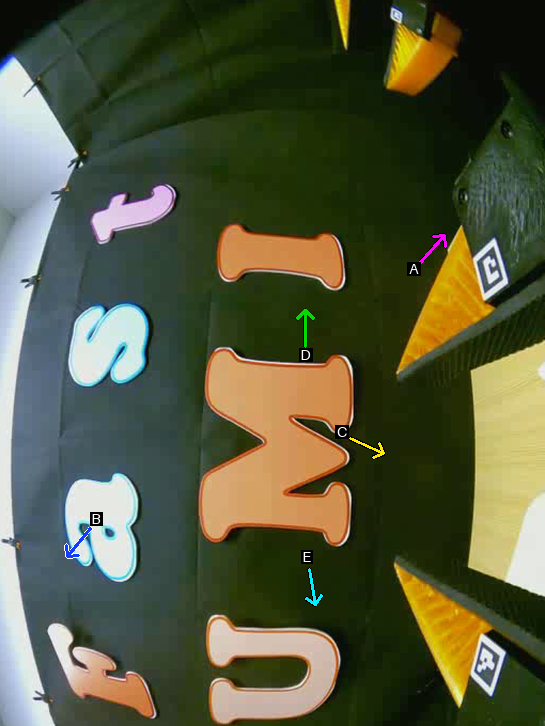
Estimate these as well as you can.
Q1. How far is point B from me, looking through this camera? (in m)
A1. 0.592 m

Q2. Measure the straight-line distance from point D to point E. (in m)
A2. 0.659 m

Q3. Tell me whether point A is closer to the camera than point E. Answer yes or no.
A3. no

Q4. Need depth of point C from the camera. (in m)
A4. 0.698 m

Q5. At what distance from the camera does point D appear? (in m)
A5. 0.788 m

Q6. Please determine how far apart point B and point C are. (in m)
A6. 0.895 m

